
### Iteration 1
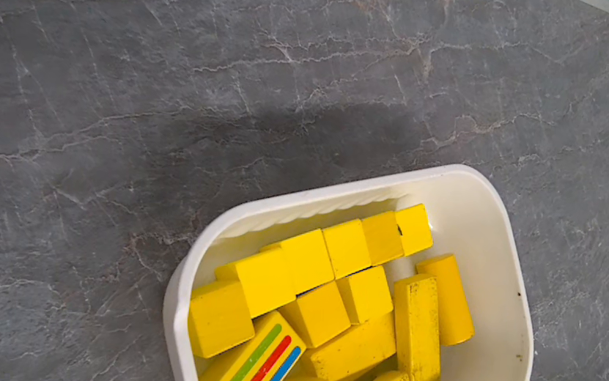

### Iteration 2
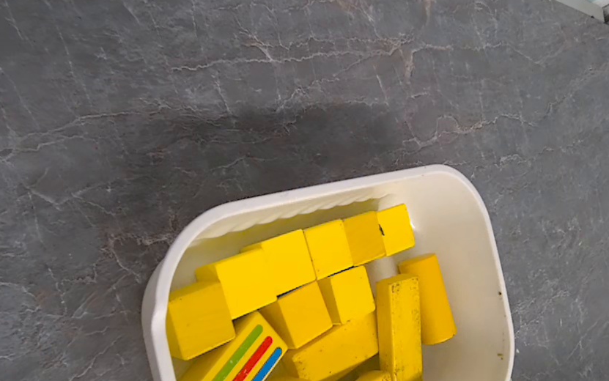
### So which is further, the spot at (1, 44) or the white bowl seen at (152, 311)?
the spot at (1, 44)

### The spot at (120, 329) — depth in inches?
10.2 in

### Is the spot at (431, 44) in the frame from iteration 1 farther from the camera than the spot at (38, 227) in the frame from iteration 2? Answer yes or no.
yes

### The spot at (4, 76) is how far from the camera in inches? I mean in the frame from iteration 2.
10.2 in

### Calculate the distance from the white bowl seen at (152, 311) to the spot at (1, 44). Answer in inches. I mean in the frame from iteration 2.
5.8 in

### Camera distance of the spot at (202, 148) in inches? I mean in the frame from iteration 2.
12.1 in

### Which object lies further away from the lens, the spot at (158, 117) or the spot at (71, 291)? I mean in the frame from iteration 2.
the spot at (158, 117)

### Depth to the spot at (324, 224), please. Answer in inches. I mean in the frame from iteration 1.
12.5 in

